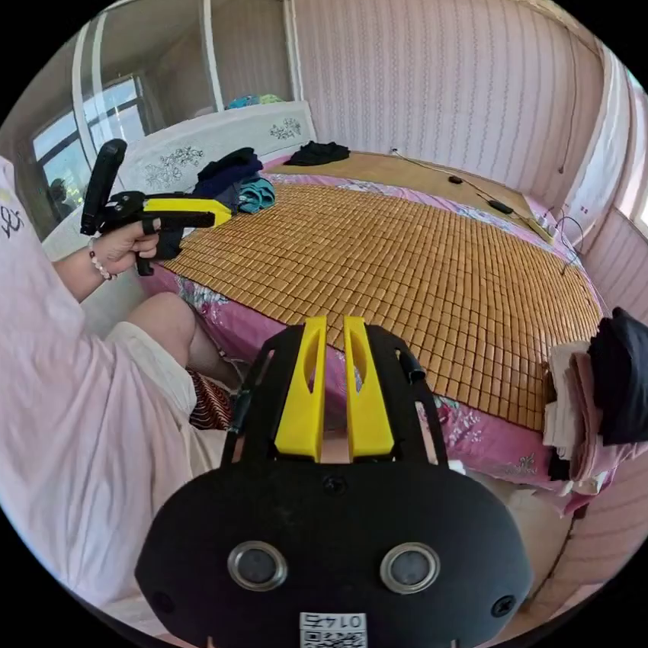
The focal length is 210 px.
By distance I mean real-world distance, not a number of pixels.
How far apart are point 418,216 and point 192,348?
1.014 m

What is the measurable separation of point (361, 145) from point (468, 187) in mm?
1210

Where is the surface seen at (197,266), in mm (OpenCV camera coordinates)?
(-468, -206, 689)

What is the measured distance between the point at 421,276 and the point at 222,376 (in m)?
0.848

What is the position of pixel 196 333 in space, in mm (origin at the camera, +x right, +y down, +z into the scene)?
(-429, 34, 646)

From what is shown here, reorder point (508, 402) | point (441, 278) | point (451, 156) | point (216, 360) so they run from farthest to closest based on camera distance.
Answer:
1. point (451, 156)
2. point (216, 360)
3. point (441, 278)
4. point (508, 402)

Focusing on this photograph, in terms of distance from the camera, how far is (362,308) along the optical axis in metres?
0.507

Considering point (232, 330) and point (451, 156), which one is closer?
point (232, 330)

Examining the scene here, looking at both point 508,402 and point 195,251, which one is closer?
point 508,402

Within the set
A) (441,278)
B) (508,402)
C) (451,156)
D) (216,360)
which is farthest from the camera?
(451,156)

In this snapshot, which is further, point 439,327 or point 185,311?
point 185,311

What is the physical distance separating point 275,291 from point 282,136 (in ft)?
6.106

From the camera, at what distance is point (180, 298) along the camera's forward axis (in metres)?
0.610

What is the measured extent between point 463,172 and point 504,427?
1978mm

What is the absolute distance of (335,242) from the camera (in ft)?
2.264

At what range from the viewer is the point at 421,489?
0.136 feet

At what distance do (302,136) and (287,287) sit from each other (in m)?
2.047

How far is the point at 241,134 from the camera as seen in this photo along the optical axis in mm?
1183

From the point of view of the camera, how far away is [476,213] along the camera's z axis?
81.6 centimetres

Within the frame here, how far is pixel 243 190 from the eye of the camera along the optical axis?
858 millimetres

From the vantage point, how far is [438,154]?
53.25 inches

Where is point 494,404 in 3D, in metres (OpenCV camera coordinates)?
(0.343, 0.167, 0.330)

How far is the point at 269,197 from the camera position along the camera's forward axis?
0.915 m
